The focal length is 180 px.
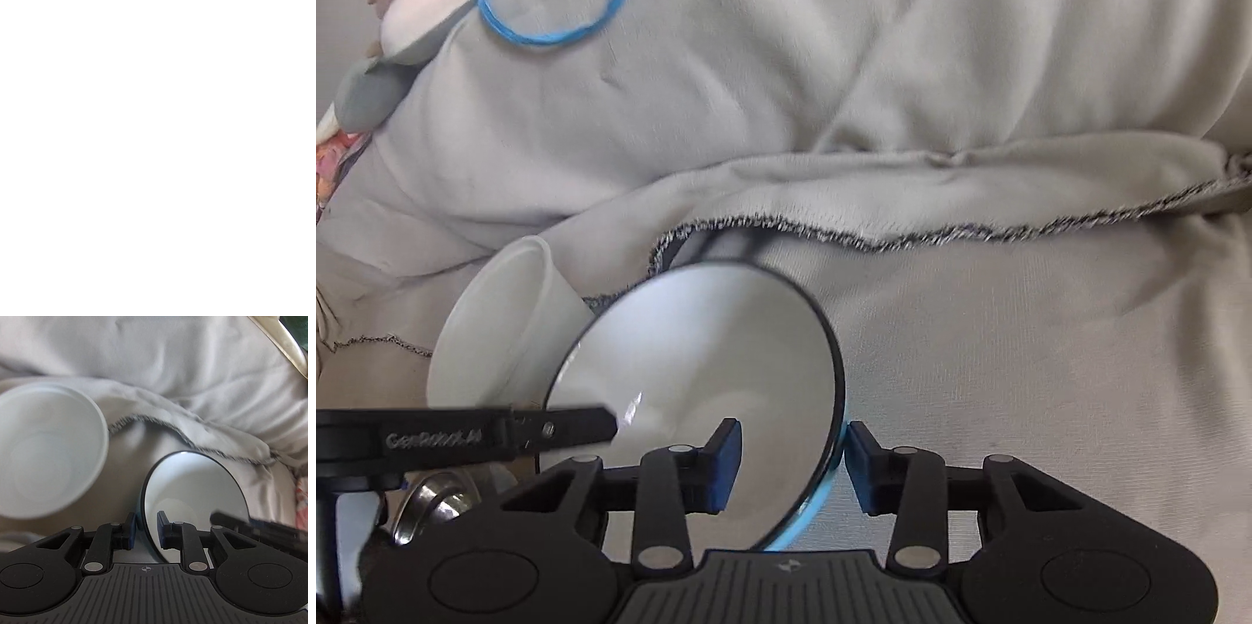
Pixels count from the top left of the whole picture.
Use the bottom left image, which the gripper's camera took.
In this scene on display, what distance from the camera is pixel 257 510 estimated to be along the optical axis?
31.9 centimetres

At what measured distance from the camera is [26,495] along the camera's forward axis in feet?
0.545

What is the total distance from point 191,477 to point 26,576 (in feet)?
0.610

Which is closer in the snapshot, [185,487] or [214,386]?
[185,487]

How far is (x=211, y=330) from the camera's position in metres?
0.212

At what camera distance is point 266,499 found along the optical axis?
0.341m

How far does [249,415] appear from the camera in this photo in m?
0.381

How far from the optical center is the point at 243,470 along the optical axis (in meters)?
0.358

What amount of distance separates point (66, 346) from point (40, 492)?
22.9 centimetres

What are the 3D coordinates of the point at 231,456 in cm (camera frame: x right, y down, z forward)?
(16.6, -2.9, 35.5)

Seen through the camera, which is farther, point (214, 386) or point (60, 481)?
point (214, 386)

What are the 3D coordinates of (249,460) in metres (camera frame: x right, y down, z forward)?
(0.222, -0.023, 0.369)

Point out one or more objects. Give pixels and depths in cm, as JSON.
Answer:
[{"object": "white bowl", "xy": [34, 460], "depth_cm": 18.7}]

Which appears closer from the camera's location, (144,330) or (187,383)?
(144,330)

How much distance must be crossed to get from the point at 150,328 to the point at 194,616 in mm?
312

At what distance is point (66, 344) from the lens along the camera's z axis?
20.5 cm

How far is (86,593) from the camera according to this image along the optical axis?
4.4 centimetres

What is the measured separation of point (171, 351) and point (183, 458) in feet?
0.624
